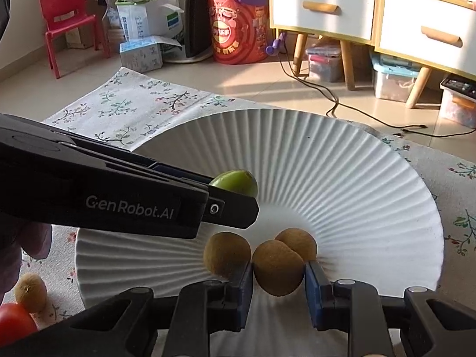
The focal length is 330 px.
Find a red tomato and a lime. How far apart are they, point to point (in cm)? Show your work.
Red tomato: at (10, 324), depth ≈ 12.6 cm
Lime: at (235, 181), depth ≈ 17.9 cm
Gap across the image ≈ 14.9 cm
Depth gap = 17.9 − 12.6 = 5.3 cm
Total distance = √(gap across the image² + depth gap²) = √(14.9² + 5.3²) = 15.8 cm
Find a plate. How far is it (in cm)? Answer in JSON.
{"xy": [346, 183], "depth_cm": 21.4}
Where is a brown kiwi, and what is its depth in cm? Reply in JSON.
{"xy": [277, 267], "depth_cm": 14.0}
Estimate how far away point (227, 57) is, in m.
1.248
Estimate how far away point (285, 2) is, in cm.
96.1
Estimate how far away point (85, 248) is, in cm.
15.3
